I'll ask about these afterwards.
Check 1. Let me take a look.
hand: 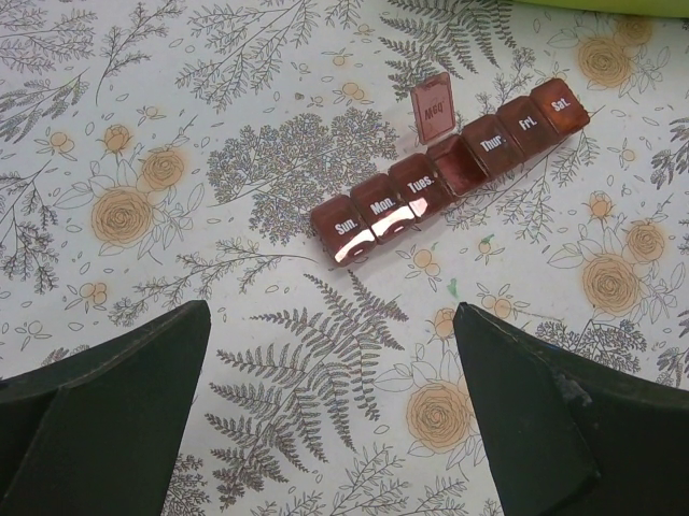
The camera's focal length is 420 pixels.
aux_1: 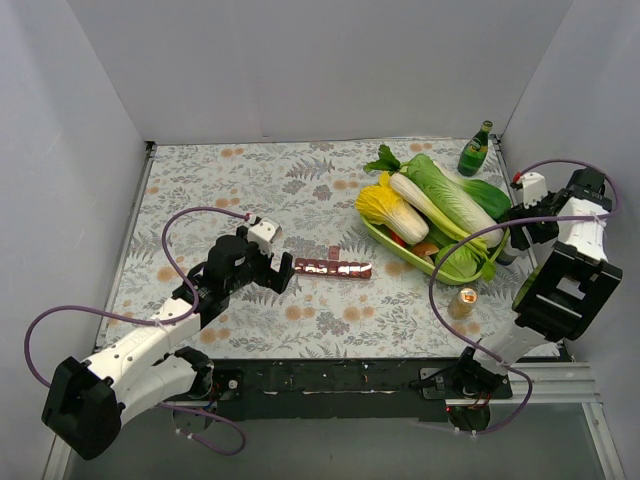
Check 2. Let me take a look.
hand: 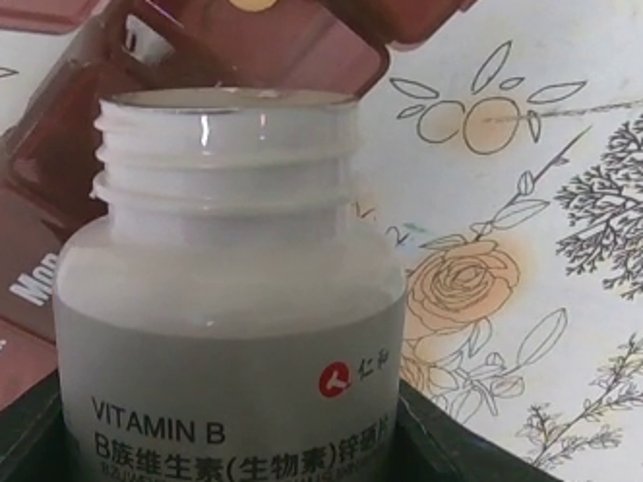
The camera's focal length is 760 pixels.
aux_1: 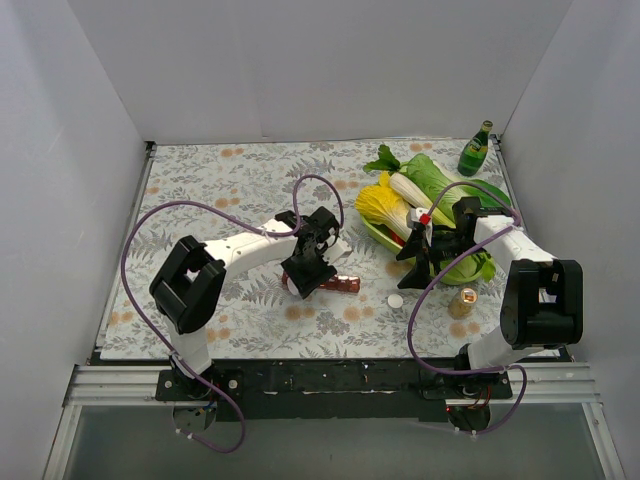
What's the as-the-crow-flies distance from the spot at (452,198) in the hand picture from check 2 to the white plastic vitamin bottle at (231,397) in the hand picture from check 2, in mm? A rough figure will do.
~90 mm.
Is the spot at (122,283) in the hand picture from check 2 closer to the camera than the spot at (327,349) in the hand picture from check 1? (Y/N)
Y.
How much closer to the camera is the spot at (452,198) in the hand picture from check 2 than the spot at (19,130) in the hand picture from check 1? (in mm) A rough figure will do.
116 mm.
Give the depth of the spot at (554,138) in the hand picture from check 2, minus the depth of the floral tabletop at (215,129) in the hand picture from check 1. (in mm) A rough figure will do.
-130 mm.
